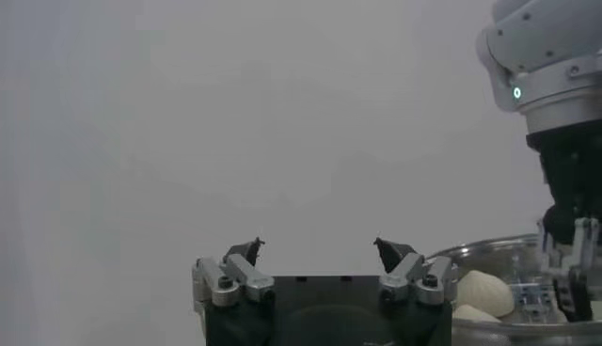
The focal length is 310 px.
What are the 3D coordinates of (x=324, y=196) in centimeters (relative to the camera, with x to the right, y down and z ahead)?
(5.0, 3.7, 65.3)

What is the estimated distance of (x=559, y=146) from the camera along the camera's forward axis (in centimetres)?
28.4

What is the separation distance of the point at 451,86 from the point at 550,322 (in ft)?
1.595

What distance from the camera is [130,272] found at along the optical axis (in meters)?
0.614

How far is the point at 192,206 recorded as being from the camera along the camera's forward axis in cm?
62.6

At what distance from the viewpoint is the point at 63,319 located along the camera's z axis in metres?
0.603

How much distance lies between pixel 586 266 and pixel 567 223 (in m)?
0.037

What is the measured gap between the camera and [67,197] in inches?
23.80

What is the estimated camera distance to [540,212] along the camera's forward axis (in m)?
0.702

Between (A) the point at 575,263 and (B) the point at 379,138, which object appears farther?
(B) the point at 379,138

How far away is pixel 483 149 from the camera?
702mm

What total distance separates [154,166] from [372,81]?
1.599 ft

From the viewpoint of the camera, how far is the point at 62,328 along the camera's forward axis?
1.976 ft

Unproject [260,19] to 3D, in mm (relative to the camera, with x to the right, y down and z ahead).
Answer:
(-86, -331, 645)

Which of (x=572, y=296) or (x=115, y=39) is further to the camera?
(x=115, y=39)

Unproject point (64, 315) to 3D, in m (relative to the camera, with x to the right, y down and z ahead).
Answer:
(-0.464, 0.269, 0.603)

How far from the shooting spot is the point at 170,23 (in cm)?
62.3

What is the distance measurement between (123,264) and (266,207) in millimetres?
305

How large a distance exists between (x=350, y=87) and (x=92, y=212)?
58.1cm

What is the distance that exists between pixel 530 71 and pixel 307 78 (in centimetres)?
42.9

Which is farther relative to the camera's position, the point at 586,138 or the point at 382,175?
the point at 382,175
